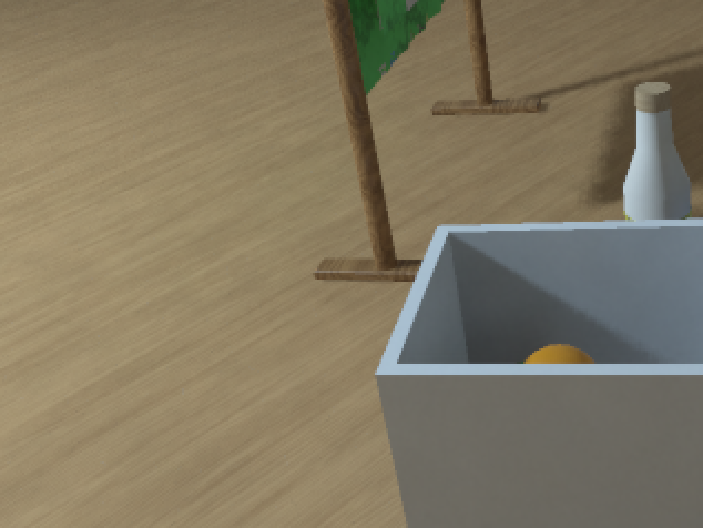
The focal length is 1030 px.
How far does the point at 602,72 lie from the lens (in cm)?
154.1

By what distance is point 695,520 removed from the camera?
661 mm

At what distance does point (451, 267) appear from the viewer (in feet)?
2.710

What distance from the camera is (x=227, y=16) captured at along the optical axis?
2176 millimetres

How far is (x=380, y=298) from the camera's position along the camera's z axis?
1082mm

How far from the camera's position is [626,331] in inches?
32.32

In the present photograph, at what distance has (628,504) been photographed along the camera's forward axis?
26.34 inches
